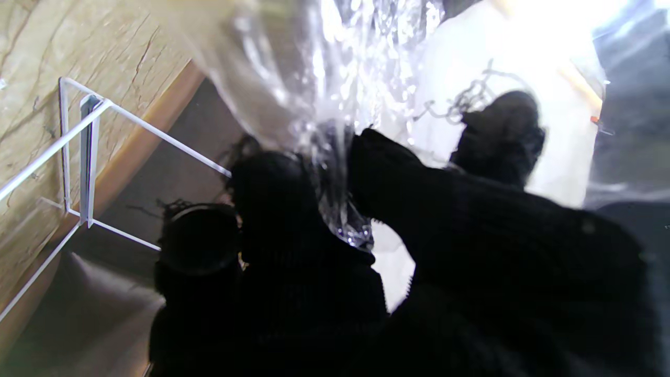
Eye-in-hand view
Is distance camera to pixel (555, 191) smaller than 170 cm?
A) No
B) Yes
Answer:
B) Yes
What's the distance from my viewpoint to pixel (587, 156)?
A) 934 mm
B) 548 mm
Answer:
A) 934 mm
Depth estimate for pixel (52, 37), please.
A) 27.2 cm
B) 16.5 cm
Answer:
B) 16.5 cm
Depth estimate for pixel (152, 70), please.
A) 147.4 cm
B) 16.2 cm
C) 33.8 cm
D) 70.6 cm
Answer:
C) 33.8 cm
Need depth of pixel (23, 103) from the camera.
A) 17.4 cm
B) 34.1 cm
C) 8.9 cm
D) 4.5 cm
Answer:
A) 17.4 cm
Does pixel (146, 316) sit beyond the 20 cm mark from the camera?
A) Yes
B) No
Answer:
A) Yes
